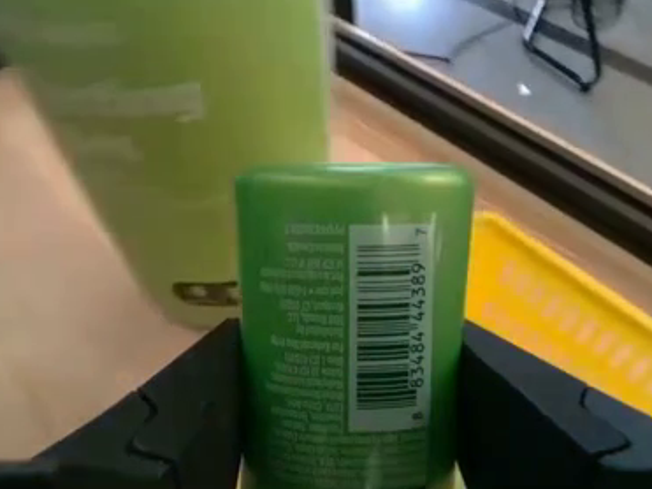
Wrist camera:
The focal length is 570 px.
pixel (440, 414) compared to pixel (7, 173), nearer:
Pixel (440, 414)
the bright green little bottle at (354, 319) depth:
7.9 centimeters
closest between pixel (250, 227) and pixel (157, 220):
Pixel (250, 227)
